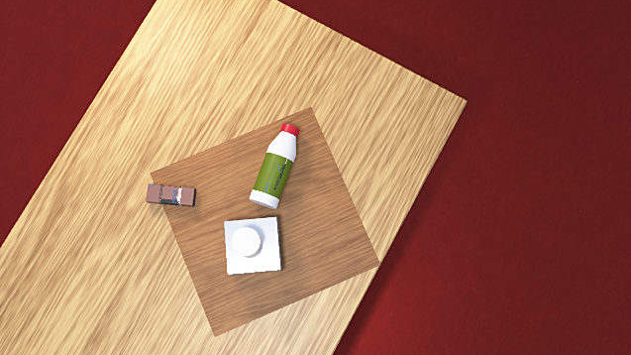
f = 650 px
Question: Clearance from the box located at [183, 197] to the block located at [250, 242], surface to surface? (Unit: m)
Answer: 0.062 m.

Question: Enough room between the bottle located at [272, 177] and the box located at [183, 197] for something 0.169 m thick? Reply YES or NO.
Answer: NO.

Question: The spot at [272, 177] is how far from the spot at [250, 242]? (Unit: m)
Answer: 0.132 m.

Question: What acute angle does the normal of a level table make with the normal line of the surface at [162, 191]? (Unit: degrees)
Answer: 0°.

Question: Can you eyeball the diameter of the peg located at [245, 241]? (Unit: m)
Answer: 0.040 m.

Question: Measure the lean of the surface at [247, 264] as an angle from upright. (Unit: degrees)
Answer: 90°.

